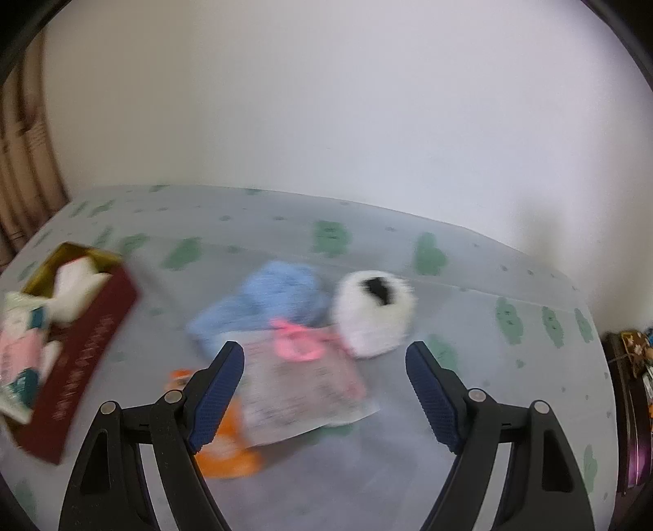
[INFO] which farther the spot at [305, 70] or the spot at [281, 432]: spot at [305, 70]
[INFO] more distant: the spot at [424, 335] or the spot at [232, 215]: spot at [232, 215]
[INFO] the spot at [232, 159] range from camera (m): 0.337
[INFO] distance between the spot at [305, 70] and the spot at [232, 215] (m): 0.217
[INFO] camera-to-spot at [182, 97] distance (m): 0.268
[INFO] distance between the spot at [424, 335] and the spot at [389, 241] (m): 0.131
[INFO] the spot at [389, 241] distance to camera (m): 0.302
